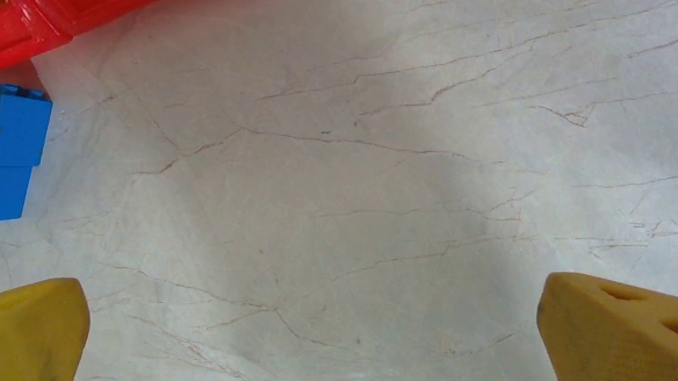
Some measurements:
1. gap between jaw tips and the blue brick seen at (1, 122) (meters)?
0.22 m
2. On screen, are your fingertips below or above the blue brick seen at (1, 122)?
below
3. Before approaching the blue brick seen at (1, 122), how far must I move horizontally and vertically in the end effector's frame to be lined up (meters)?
left by 0.16 m, down by 0.03 m
